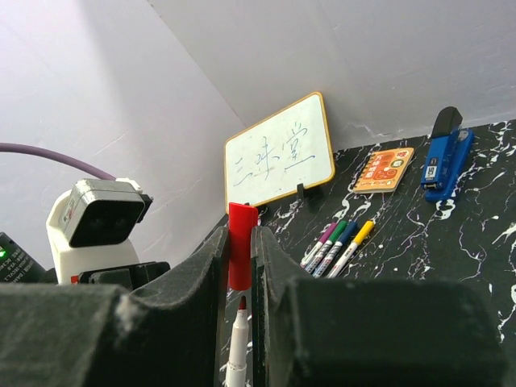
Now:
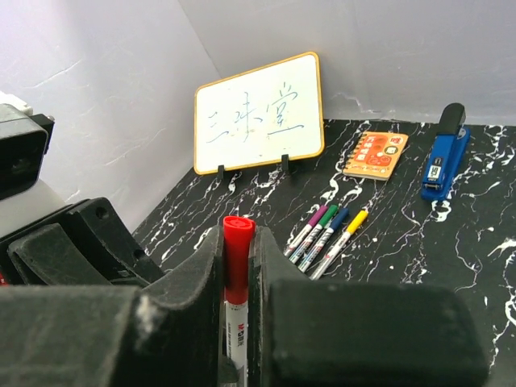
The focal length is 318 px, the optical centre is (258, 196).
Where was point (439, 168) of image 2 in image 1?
[435, 167]
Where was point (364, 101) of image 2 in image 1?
[373, 127]
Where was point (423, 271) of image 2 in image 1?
[426, 268]
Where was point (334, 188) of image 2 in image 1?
[346, 207]
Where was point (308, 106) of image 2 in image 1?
[317, 137]
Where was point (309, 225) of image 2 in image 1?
[319, 242]
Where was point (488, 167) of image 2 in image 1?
[493, 160]
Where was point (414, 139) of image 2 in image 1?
[420, 150]
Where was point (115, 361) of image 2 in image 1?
on the gripper
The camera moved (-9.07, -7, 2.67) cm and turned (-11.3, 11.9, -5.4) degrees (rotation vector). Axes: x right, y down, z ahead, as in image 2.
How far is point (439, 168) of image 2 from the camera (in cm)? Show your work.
Match in image 1: (435, 167)
Lens distortion: small
With the camera's turn undone = (435, 167) rotated by (11.3, -11.9, 5.4) degrees = (365, 120)
Parallax in x = 365 - 439 = -74 px
Pixels from centre = 365 - 258 = 107 px
Depth = (focal length * move right - pixels from centre * move ahead) / parallax = (318 * (-9.07) - 107 * 2.67) / (-74) = (-2884.26 - 285.69) / (-74) = -3169.95 / (-74) = 42.8 cm
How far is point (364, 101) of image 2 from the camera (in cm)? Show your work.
Match in image 1: (373, 127)
Lens distortion: small
With the camera's turn undone = (373, 127) rotated by (11.3, -11.9, 5.4) degrees = (316, 72)
Parallax in x = 316 - 364 = -48 px
Pixels from centre = 316 - 258 = 58 px
Depth = (focal length * move right - pixels from centre * move ahead) / parallax = (318 * (-9.07) - 58 * 2.67) / (-48) = (-2884.26 - 154.86) / (-48) = -3039.12 / (-48) = 63.3 cm
